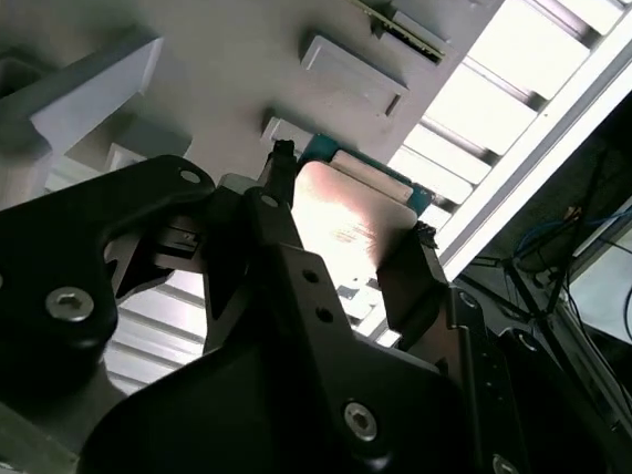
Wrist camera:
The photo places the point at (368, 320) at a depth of 348 millimeters.
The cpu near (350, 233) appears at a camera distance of 144 millimeters.
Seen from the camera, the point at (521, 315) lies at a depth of 1054 millimeters.
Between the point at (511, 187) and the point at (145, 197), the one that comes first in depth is the point at (145, 197).
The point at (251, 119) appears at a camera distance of 249 millimeters.
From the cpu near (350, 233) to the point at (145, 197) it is 71 millimeters.
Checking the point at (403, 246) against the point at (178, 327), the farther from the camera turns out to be the point at (178, 327).
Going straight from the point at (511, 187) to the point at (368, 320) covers 145 millimeters.
